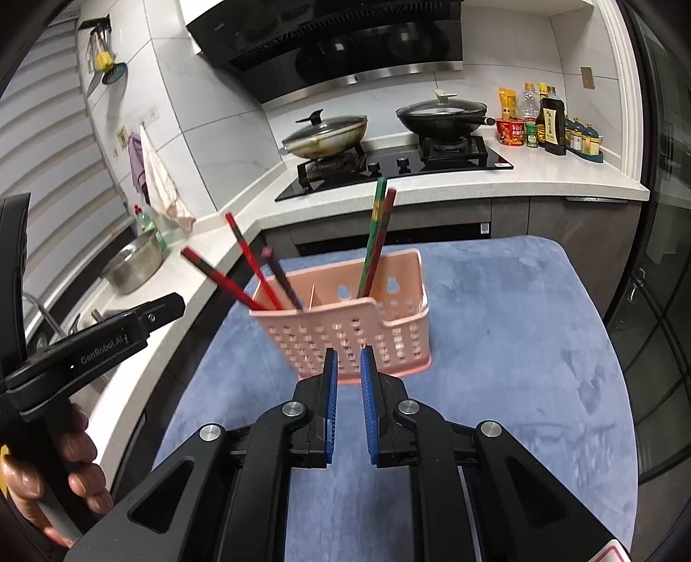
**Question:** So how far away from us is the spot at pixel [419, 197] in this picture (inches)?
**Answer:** approximately 25.2 in

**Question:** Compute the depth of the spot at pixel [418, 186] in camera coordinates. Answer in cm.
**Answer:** approximately 63.6 cm

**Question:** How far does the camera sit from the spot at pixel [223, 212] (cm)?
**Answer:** approximately 79.4 cm

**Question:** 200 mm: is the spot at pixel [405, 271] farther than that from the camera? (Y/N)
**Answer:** Y

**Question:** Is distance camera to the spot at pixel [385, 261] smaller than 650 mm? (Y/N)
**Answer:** Y

